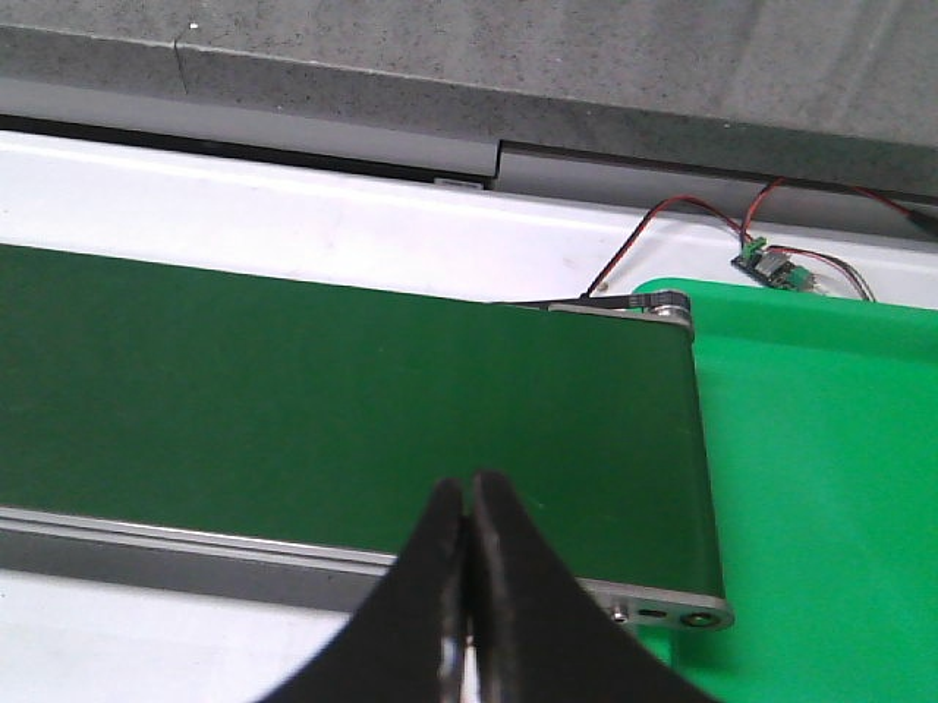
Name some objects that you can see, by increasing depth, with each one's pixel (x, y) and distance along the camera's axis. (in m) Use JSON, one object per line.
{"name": "dark green board", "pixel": [132, 391], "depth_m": 0.337}
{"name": "dark green board", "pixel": [821, 415], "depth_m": 0.438}
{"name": "small green circuit board", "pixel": [771, 268], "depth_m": 0.510}

